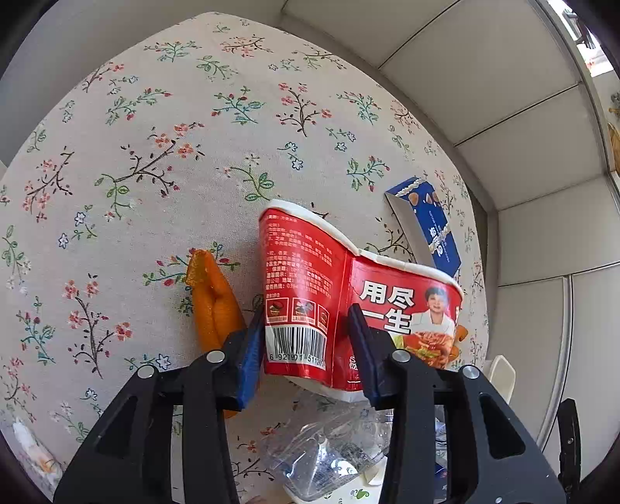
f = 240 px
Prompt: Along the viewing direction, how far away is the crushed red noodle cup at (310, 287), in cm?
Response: 10.5

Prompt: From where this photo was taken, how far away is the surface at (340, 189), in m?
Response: 0.180

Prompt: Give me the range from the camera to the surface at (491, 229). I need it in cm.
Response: 88.9

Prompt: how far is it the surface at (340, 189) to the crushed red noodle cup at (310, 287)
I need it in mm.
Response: 102

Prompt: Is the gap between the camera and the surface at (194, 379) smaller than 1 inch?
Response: no

